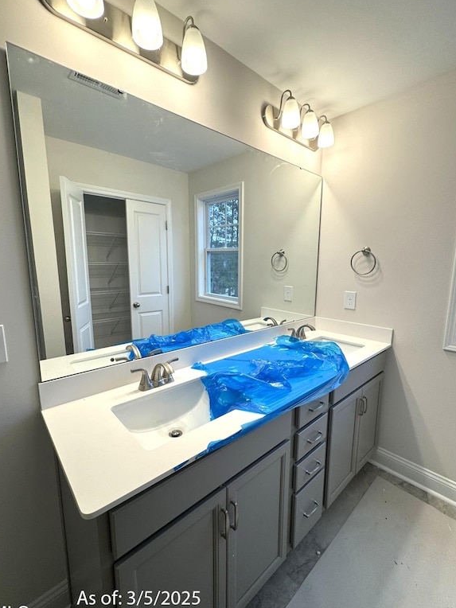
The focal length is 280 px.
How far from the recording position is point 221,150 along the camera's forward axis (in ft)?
4.97

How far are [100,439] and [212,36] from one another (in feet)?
5.78

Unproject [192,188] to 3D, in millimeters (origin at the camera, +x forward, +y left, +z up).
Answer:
(1438, 176, 588)

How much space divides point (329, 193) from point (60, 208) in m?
1.78

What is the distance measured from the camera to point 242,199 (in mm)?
1704

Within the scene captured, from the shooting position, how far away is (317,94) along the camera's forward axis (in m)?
1.75

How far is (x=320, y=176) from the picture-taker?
2106mm

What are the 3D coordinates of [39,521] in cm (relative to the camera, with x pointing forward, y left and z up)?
(109, 72, -84)

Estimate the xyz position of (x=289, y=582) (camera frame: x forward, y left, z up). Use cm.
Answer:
(128, -28, -128)

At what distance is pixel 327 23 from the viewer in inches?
49.1

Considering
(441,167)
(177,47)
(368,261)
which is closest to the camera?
(177,47)

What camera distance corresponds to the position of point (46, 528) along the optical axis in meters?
1.11

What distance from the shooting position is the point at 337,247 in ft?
6.81

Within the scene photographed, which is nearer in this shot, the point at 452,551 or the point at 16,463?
the point at 16,463

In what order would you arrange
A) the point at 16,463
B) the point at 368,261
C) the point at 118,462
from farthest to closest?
the point at 368,261 > the point at 16,463 > the point at 118,462

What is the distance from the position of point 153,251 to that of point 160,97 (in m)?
0.66

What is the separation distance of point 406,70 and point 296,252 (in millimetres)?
1143

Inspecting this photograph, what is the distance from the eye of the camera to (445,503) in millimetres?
1707

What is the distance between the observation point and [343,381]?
140 centimetres

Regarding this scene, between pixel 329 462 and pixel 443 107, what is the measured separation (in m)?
2.06

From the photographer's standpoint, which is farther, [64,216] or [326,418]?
[326,418]

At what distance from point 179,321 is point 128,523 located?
2.96 ft

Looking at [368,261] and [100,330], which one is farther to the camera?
[368,261]
